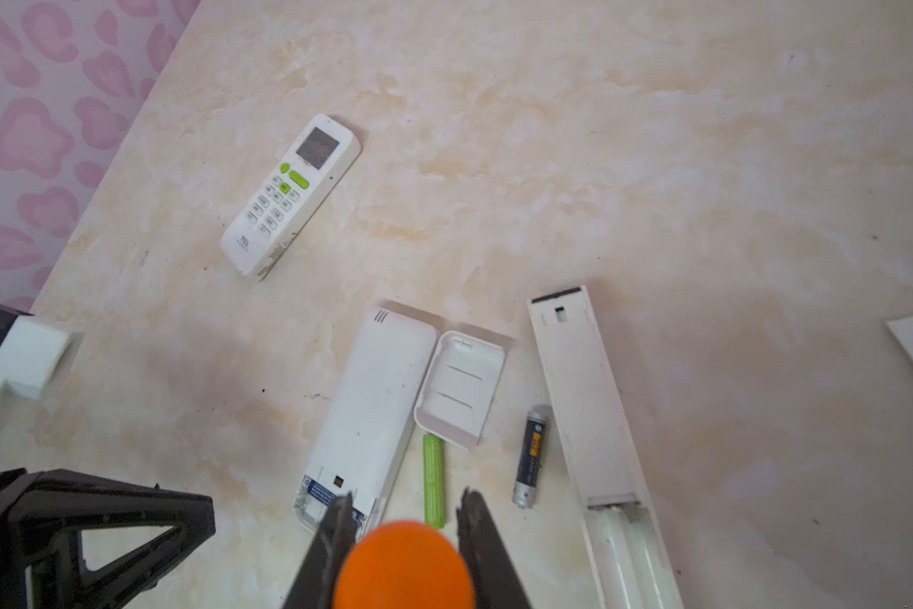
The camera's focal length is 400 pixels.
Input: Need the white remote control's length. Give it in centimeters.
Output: About 14 centimetres.
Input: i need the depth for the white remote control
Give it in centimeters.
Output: About 33 centimetres.
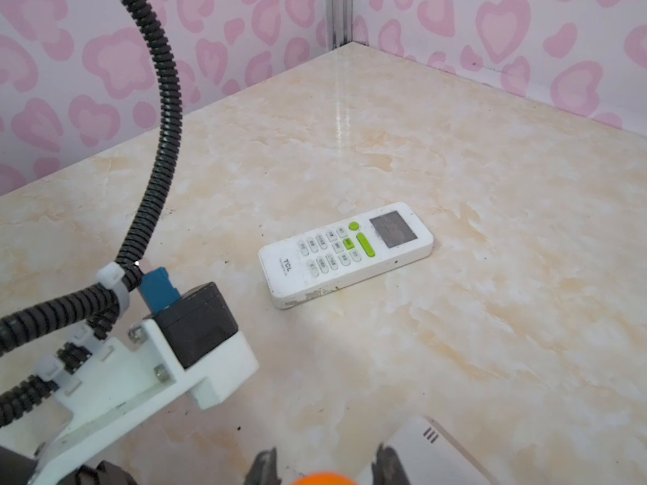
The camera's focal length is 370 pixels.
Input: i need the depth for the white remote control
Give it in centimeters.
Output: About 30 centimetres.
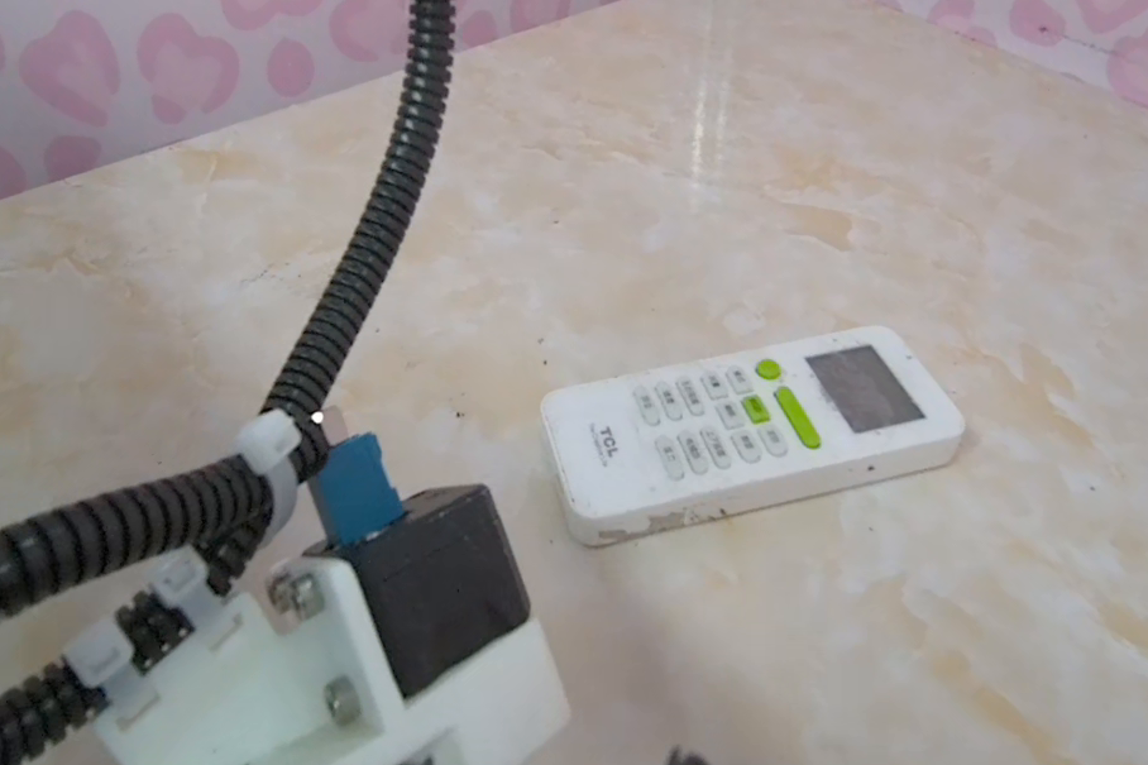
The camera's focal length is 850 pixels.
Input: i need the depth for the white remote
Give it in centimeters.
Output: About 29 centimetres.
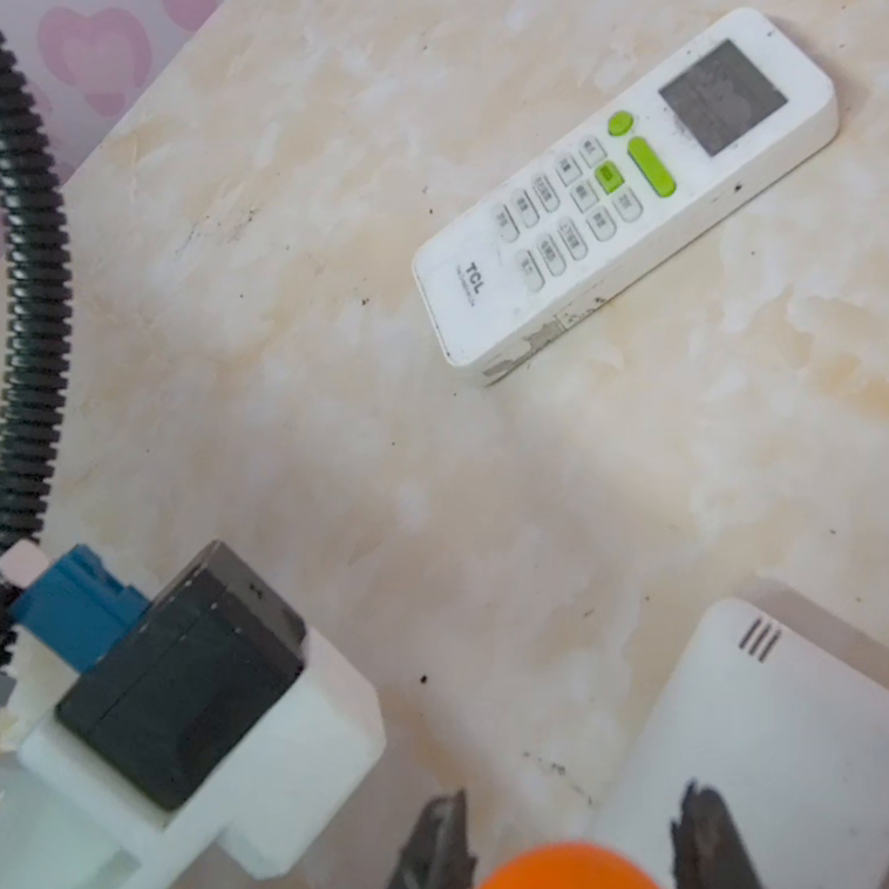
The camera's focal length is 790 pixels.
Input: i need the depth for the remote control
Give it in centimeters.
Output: About 24 centimetres.
